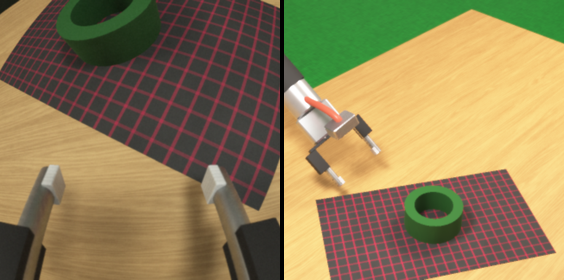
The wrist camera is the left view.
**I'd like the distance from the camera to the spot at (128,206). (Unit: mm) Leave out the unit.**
160

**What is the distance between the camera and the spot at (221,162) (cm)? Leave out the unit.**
14.9

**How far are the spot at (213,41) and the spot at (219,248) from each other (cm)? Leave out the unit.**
20.2

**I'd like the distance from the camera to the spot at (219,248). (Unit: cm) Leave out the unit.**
13.3

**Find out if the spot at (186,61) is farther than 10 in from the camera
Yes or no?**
No

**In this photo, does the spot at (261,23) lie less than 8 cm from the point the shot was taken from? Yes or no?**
No

